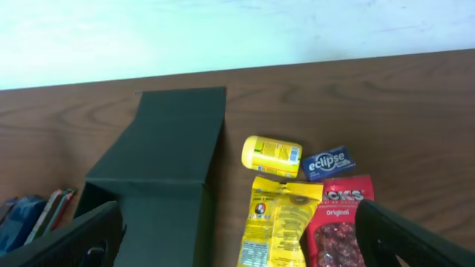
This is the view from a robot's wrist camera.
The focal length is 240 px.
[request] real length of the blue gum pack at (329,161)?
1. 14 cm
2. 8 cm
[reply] 2.
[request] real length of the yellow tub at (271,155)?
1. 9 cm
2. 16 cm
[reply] 1.
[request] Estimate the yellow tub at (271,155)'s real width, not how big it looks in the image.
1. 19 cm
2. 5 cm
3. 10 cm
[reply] 2.
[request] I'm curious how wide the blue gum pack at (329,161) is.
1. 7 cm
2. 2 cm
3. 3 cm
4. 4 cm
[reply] 4.
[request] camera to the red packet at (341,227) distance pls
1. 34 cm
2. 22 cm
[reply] 1.
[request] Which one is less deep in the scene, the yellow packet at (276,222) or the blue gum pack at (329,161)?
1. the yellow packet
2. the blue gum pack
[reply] 1.
